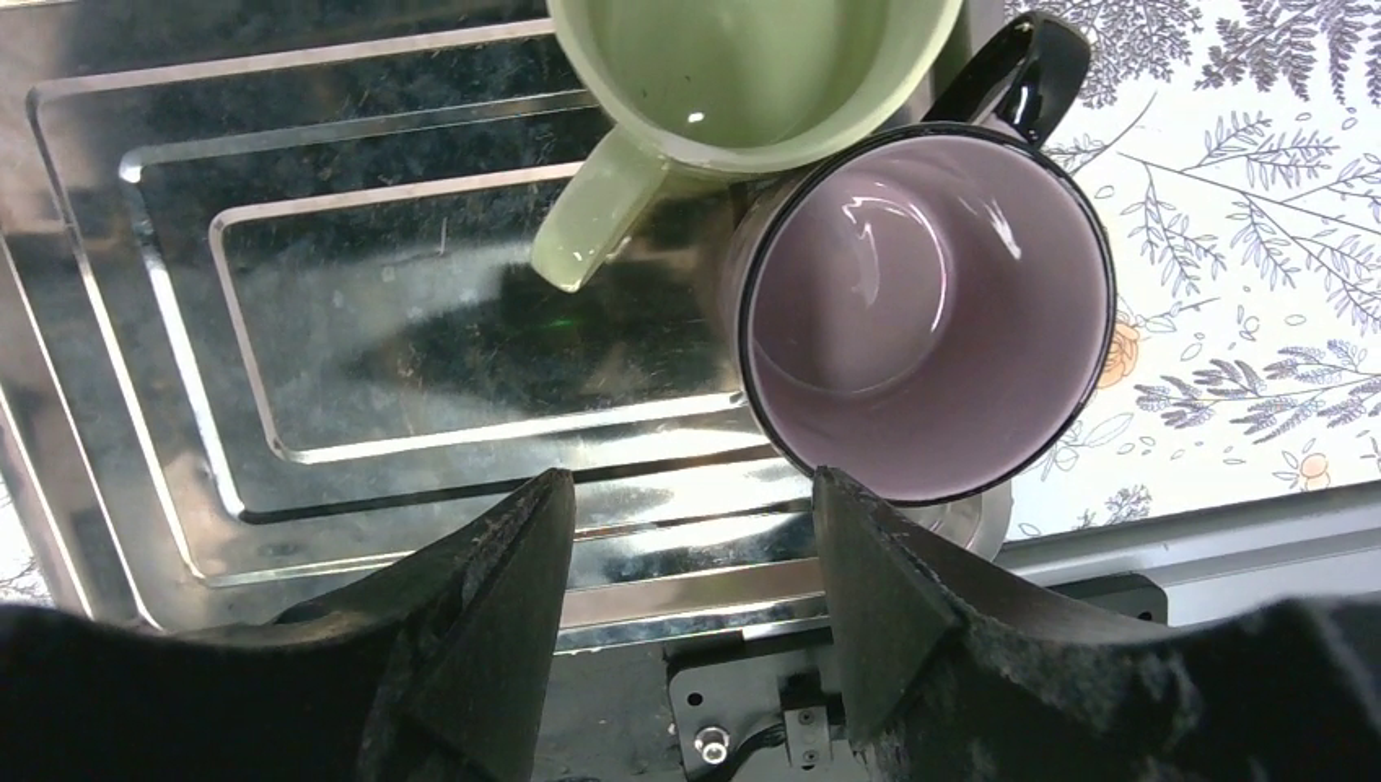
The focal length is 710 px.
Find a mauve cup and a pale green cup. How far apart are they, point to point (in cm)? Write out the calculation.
Mauve cup: pixel (917, 297), depth ≈ 24.9 cm
Pale green cup: pixel (740, 85), depth ≈ 22.8 cm
Offset across the image ≈ 9.2 cm
Depth offset = 24.9 - 22.8 = 2.1 cm
Total distance = √(offset across the image² + depth offset²) = √(9.2² + 2.1²) = 9.4 cm
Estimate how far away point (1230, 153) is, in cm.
24.3
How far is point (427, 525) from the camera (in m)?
0.26
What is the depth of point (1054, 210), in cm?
16.3
